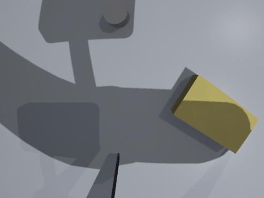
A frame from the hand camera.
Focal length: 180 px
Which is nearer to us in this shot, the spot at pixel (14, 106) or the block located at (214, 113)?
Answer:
The block located at (214, 113).
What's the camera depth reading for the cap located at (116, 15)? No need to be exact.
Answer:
~11 centimeters.
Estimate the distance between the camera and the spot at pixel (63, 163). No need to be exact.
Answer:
~15 centimeters.
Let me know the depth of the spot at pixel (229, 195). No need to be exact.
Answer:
~14 centimeters.
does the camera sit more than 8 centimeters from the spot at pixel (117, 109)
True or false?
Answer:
True.
